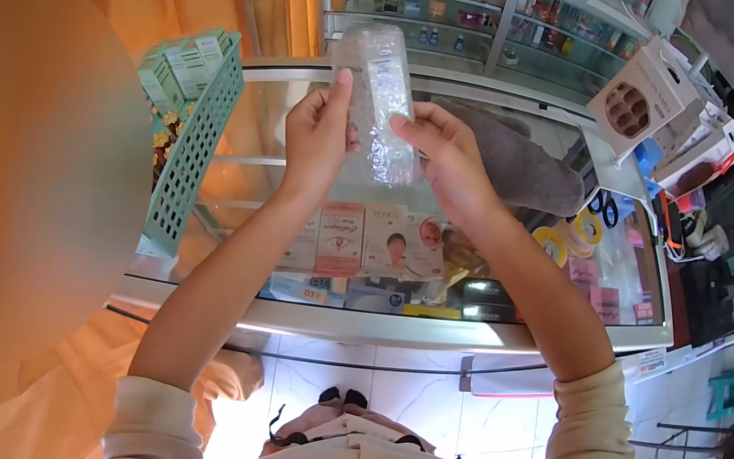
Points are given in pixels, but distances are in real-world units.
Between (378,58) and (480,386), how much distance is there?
115.8cm

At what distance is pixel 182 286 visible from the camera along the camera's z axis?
242mm

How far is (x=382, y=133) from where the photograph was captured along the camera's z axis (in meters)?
0.284

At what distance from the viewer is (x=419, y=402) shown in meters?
1.180

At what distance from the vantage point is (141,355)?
0.220 meters

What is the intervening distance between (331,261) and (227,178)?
23.10 inches

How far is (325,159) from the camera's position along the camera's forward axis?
26.6 cm

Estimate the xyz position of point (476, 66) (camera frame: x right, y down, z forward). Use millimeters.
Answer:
(665, -951, 1717)

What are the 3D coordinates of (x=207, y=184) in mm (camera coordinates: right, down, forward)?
(-472, -141, 909)

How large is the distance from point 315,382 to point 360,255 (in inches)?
34.18

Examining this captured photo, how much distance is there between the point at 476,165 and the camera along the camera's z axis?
0.267 meters

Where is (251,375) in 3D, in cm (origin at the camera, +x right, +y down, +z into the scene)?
(-41.7, 53.9, 108.7)

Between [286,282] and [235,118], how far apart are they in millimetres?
760

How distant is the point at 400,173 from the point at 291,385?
1.133 m

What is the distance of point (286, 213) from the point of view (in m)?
0.261

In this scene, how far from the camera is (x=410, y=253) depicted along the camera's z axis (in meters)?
0.537

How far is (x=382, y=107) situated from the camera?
0.274 metres
